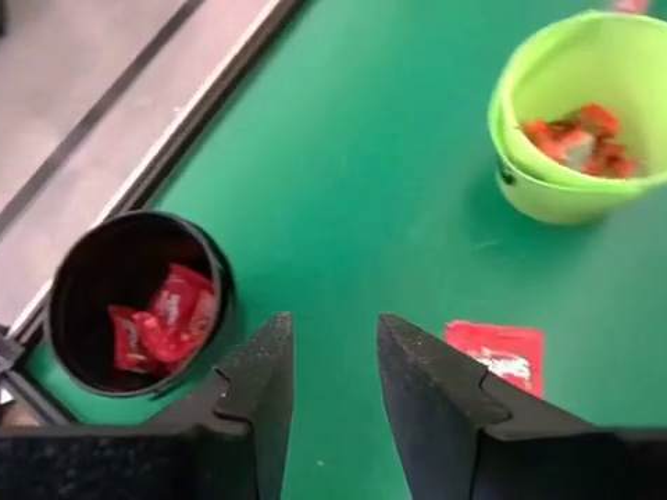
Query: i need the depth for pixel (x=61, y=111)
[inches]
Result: 65.7
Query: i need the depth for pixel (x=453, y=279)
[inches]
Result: 16.7
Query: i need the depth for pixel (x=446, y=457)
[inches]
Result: 2.8
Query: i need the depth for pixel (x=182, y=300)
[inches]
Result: 16.4
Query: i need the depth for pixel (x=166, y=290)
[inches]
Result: 16.8
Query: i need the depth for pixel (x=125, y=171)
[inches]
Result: 59.9
